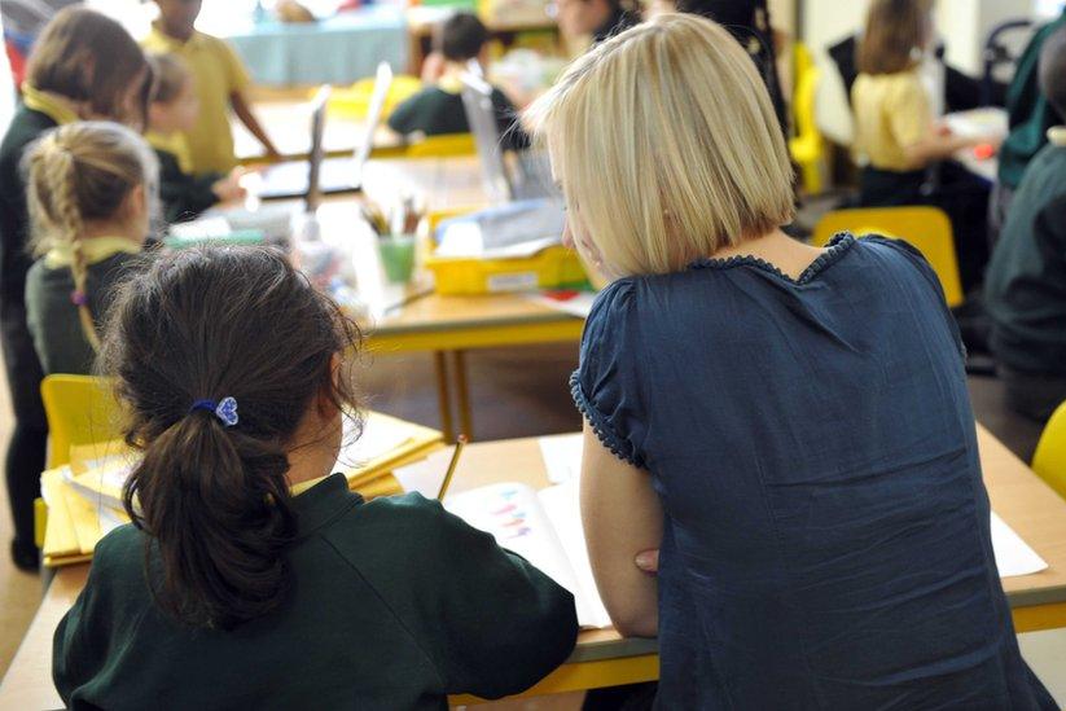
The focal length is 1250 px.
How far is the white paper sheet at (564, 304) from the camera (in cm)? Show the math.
Edges: (532, 295), (595, 299)
Physical size ~ 12.7 cm
Size in pixels = sqrt((595 - 532)**2 + (299 - 295)**2) = 63 px
Distance = focal length * physical size / size in pixels = 1250 * 12.7 / 63 = 252.0 cm
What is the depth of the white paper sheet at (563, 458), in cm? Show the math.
Edges: (560, 434), (560, 483)
Physical size ~ 7.1 cm
Size in pixels = 483 - 434 = 49 px
Distance = focal length * physical size / size in pixels = 1250 * 7.1 / 49 = 181.1 cm
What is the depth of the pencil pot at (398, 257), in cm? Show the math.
Edges: (396, 235), (396, 285)
Physical size ~ 10.3 cm
Size in pixels = 285 - 235 = 50 px
Distance = focal length * physical size / size in pixels = 1250 * 10.3 / 50 = 257.5 cm
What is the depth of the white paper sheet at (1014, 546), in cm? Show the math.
Edges: (990, 514), (1046, 569)
Physical size ~ 9.3 cm
Size in pixels = sqrt((1046 - 990)**2 + (569 - 514)**2) = 78 px
Distance = focal length * physical size / size in pixels = 1250 * 9.3 / 78 = 149.0 cm
